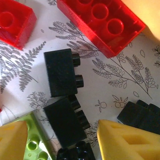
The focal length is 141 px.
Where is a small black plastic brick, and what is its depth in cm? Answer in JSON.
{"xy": [66, 121], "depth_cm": 9.5}
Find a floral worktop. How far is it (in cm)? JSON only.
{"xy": [145, 80], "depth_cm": 12.4}
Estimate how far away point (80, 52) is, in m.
0.126
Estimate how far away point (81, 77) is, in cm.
10.0
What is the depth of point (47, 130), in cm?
12.7
